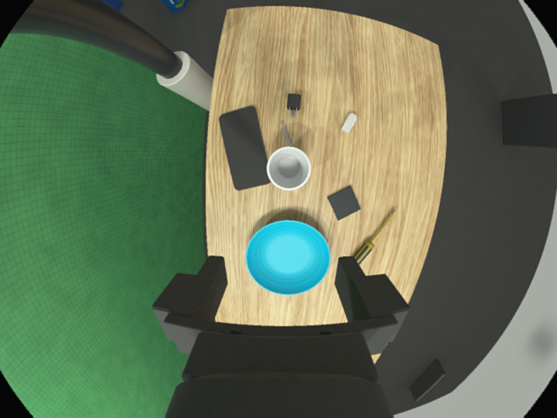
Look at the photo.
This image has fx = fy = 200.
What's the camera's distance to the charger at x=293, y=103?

Roughly 0.322 m.

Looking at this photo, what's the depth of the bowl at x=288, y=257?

Roughly 0.416 m from the viewpoint.

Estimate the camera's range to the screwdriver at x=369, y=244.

About 0.383 m.

